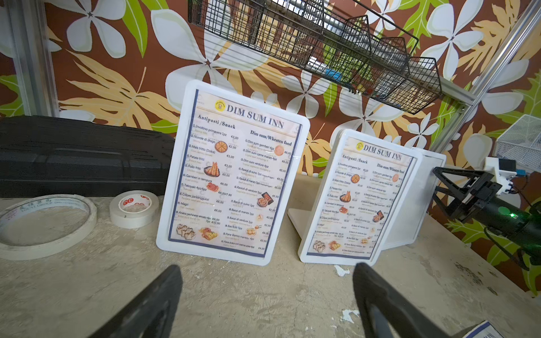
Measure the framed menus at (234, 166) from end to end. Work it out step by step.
Real span ≈ 22.0 cm
Endpoints: (214, 257), (249, 98)
Span in pixels = √((249 - 214)² + (257 - 98)²) = 163 px
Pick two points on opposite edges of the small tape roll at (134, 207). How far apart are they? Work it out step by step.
Real span ≈ 6.1 cm
Endpoints: (134, 190), (134, 228)
Span in pixels = 228 - 190 = 38 px
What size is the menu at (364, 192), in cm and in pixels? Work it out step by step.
Real span ≈ 19.4 cm
Endpoints: (343, 257), (379, 146)
Span in pixels = √((379 - 343)² + (257 - 146)²) = 117 px
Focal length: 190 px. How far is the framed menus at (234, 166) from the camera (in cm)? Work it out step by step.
Distance = focal length · real span / span in pixels = 190 · 22.0 / 163 = 25.6 cm
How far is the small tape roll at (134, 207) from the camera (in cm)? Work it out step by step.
Distance = focal length · real span / span in pixels = 190 · 6.1 / 38 = 30.5 cm
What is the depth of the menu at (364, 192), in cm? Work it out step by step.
Distance = focal length · real span / span in pixels = 190 · 19.4 / 117 = 31.5 cm
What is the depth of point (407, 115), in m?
0.666
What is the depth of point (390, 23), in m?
0.472
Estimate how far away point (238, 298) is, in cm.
24.7
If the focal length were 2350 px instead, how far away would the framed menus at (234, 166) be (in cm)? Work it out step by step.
Distance = focal length · real span / span in pixels = 2350 · 22.0 / 163 = 317.2 cm
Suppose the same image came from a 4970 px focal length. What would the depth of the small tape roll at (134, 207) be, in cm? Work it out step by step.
Distance = focal length · real span / span in pixels = 4970 · 6.1 / 38 = 797.8 cm
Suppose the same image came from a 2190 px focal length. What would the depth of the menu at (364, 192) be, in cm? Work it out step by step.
Distance = focal length · real span / span in pixels = 2190 · 19.4 / 117 = 363.1 cm
